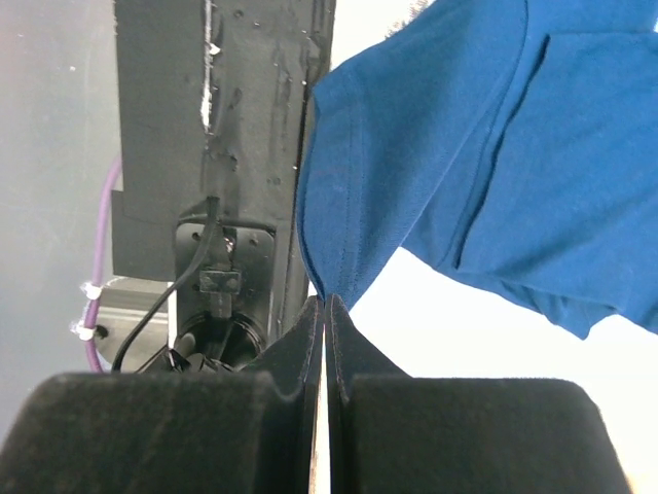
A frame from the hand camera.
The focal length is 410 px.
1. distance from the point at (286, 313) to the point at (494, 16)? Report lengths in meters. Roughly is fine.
0.24 meters
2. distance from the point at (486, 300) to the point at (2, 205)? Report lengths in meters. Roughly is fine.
0.36 meters
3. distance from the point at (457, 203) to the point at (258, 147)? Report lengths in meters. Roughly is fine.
0.14 meters
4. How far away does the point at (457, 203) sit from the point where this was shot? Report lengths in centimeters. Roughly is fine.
27 centimeters
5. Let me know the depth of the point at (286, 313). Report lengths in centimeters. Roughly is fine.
32 centimeters
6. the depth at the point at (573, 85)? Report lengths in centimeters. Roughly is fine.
25 centimeters
